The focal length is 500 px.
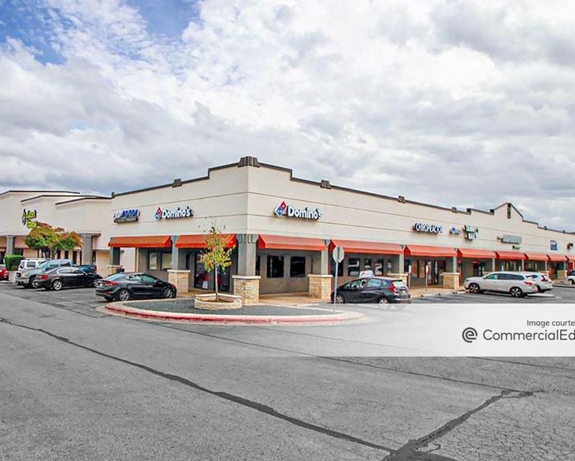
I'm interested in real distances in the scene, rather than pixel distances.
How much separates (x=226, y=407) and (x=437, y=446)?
112 inches

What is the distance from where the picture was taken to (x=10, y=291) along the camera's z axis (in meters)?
28.7

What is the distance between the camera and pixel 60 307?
21.1 metres

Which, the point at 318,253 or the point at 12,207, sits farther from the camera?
the point at 12,207

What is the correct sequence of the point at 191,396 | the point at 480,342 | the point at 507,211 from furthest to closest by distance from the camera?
the point at 507,211, the point at 480,342, the point at 191,396

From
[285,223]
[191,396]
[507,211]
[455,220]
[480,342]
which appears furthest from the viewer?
[507,211]

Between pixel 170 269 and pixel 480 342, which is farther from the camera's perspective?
pixel 170 269

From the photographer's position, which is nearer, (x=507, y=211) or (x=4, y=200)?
(x=507, y=211)

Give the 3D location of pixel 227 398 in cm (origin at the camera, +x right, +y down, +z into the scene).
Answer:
(-90, 249, 753)

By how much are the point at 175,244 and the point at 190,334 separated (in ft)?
47.4

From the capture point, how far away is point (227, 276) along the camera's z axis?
1086 inches

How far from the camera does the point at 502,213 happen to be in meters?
48.8

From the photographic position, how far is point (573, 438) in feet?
19.9

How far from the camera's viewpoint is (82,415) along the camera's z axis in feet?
21.8

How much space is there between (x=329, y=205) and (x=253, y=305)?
340 inches

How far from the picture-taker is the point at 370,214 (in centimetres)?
3191

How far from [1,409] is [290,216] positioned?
20.0m

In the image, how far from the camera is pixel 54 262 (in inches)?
1397

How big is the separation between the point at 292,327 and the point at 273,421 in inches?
390

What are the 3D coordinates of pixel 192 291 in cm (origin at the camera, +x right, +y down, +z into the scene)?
(-545, 351, 2893)

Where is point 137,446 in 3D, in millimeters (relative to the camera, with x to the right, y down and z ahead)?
(-1644, 2366, 5556)

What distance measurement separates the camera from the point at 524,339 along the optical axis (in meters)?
13.0

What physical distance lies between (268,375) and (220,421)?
8.95 ft
